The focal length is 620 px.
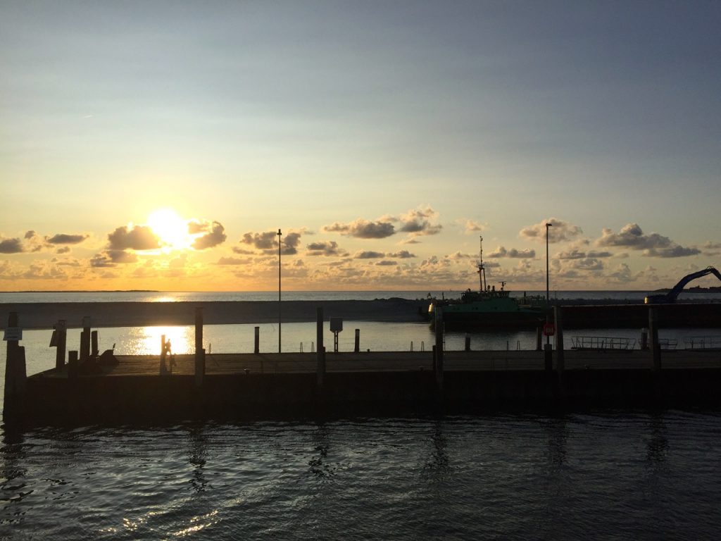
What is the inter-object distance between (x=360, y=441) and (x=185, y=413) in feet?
34.1

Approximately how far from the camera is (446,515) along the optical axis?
19031 millimetres

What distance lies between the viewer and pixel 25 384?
1262 inches

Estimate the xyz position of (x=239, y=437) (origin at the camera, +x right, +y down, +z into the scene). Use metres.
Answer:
(-5.53, 7.61, 28.45)

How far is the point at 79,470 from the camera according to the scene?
933 inches

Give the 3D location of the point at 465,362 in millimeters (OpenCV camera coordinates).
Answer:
(6614, 5812, 39531)

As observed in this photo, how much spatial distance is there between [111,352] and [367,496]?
2490 centimetres

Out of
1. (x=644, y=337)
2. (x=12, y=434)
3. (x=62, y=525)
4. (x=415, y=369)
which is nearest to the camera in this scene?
(x=62, y=525)

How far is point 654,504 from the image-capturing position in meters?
20.0

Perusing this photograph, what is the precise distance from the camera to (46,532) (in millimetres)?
18141

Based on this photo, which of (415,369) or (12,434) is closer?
(12,434)

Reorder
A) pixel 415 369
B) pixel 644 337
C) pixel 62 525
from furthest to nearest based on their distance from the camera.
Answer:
pixel 644 337 → pixel 415 369 → pixel 62 525

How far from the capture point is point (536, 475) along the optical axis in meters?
22.7

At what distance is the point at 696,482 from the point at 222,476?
16.9m

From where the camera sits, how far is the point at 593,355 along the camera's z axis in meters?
44.4

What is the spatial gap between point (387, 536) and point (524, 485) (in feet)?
21.1

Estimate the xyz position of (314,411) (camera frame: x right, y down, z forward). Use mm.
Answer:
(-2454, 7511, 33250)

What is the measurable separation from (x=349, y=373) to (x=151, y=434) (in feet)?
34.6

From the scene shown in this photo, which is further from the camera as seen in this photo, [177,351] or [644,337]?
[177,351]

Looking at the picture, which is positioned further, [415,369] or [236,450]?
[415,369]

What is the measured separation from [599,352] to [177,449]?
32.1m

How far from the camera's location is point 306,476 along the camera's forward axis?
2289cm

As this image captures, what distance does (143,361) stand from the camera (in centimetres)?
4100
